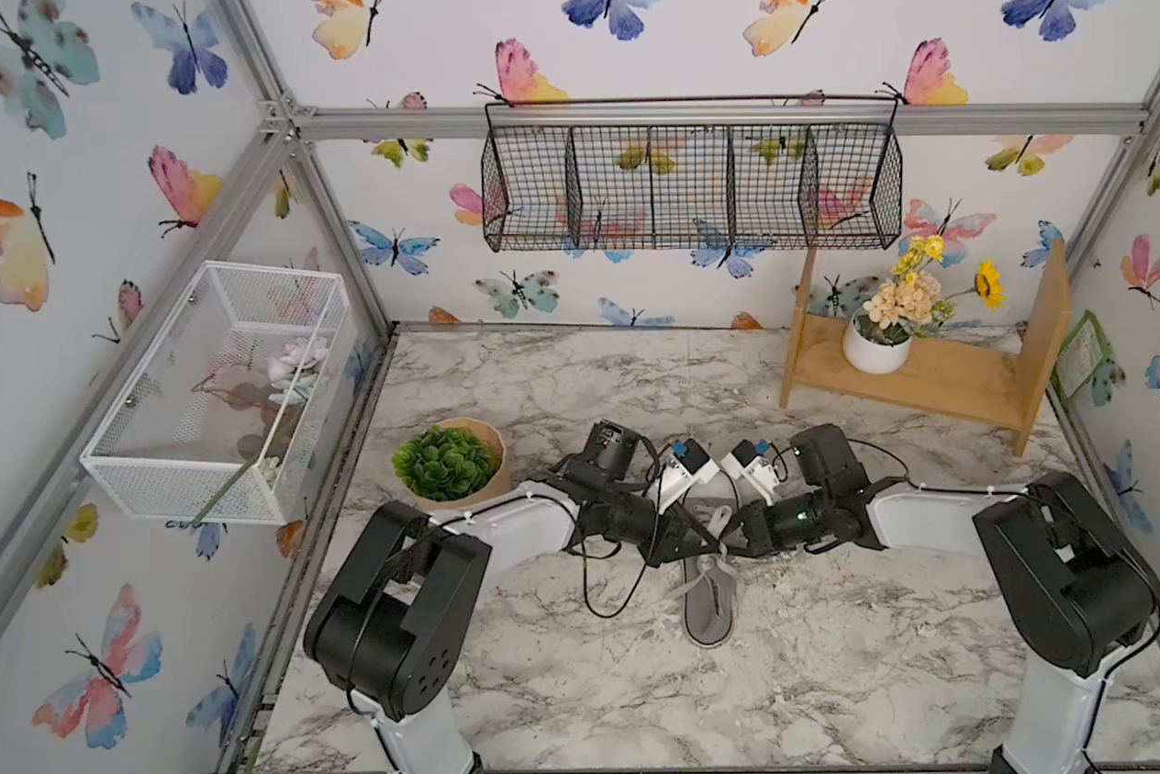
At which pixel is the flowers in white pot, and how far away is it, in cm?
(909, 303), 92.2 cm
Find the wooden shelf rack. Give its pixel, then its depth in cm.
(1000, 383), 106.2 cm
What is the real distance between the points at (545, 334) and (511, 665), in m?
0.577
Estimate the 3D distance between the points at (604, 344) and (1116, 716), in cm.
89.8
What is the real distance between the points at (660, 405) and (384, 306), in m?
0.536
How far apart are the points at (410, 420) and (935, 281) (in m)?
0.830
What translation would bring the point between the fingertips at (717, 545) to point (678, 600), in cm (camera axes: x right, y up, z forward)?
-4.9, -7.8, 3.1
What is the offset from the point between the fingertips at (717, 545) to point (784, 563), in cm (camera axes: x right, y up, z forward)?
9.7, -4.1, 7.8
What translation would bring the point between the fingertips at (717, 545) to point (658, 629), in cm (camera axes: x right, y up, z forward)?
-7.5, -11.3, 2.1
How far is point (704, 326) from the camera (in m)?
1.254
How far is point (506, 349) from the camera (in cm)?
120.8
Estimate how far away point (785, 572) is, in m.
0.946
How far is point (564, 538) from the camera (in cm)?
67.5
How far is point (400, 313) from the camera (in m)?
1.252
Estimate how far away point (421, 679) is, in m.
0.484
